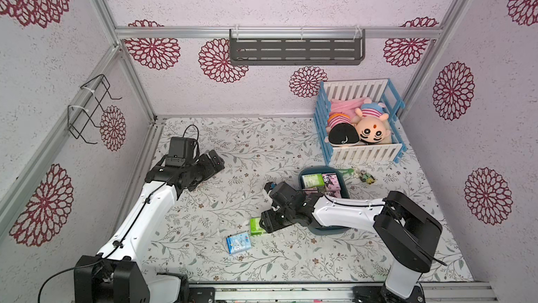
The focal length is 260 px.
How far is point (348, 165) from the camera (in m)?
1.065
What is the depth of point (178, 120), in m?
1.238
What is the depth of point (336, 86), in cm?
108.9
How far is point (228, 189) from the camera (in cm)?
100.0
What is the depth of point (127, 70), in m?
1.047
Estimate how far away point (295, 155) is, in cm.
110.0
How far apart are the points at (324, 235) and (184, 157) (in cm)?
54.4
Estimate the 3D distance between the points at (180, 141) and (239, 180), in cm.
42.5
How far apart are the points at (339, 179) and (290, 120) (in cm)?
39.1
